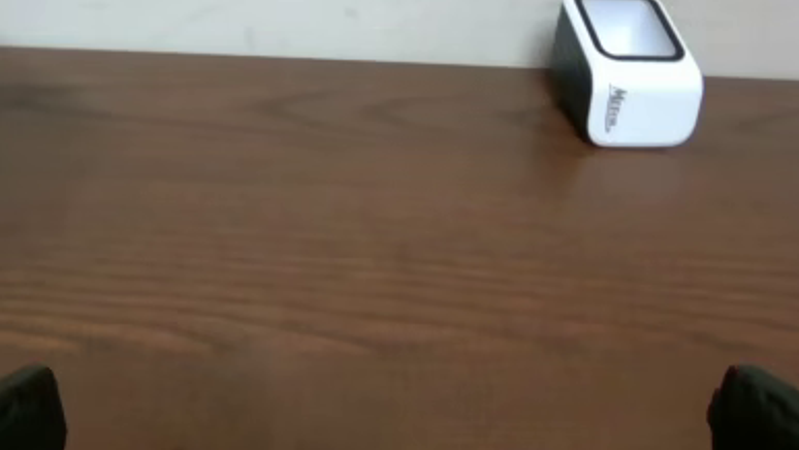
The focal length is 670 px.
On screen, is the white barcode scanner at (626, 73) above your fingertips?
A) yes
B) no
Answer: A) yes
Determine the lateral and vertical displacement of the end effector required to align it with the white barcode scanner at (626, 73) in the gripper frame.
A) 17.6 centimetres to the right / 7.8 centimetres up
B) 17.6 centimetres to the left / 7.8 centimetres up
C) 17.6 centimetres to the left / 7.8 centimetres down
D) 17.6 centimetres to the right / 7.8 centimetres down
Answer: D) 17.6 centimetres to the right / 7.8 centimetres down
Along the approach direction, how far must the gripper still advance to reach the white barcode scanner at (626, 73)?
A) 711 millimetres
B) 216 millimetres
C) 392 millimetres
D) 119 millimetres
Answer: C) 392 millimetres
